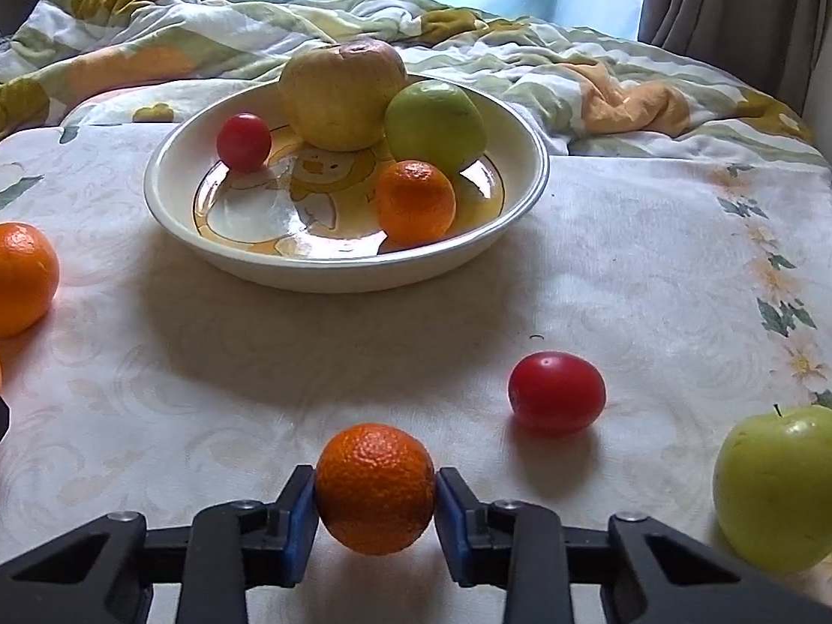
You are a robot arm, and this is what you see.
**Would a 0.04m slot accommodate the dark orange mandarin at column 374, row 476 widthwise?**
Yes.

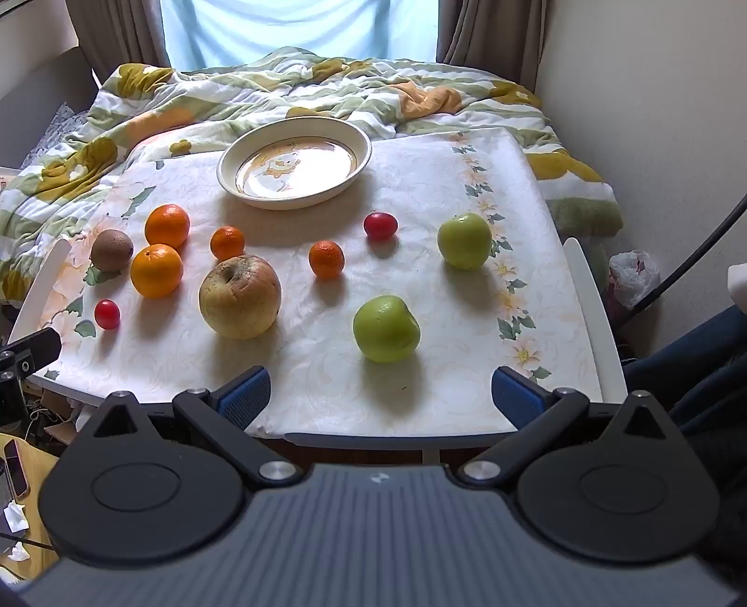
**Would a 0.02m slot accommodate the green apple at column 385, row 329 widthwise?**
No.

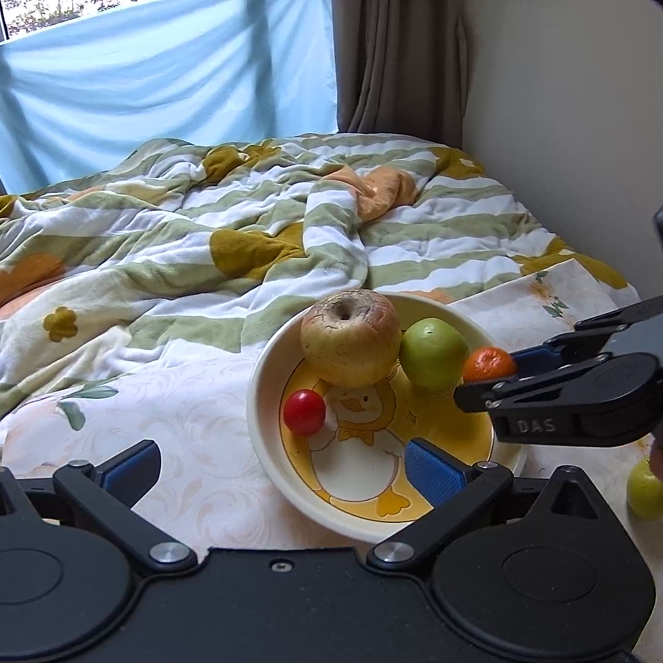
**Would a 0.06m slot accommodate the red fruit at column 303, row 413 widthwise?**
Yes.

